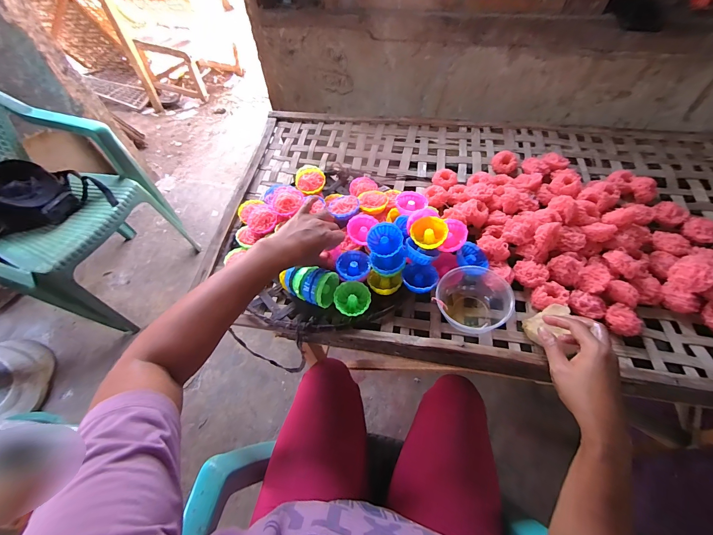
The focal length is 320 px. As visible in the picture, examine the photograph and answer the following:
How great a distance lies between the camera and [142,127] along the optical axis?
202.6 cm

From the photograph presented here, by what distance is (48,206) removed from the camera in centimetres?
104.5

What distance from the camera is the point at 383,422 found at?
41.15 inches

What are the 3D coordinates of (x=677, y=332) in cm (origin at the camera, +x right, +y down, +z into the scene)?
(50.6, 10.3, 50.3)

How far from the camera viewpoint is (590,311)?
0.505m

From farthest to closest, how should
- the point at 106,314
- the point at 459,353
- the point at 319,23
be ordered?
the point at 106,314 → the point at 319,23 → the point at 459,353

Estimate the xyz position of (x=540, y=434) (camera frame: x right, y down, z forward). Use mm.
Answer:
(553, 503, 959)

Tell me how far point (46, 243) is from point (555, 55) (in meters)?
1.539

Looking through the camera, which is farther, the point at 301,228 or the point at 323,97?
the point at 323,97

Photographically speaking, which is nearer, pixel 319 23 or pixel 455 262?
pixel 455 262

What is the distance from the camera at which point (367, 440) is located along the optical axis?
644 millimetres

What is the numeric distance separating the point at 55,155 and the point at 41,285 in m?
0.683

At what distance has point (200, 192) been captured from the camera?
1695 mm

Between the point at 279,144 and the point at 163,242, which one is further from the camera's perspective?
the point at 163,242

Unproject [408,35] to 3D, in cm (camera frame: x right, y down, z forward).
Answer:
(13.3, -59.8, 82.3)

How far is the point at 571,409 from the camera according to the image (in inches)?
14.21

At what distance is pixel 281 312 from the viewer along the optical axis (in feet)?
1.814

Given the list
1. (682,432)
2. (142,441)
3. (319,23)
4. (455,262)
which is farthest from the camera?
(319,23)

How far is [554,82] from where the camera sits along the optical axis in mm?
813

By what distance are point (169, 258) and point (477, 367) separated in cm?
143.9

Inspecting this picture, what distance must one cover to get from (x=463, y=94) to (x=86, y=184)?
1.280m

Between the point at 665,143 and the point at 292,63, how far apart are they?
3.206 feet

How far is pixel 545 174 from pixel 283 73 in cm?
80.4
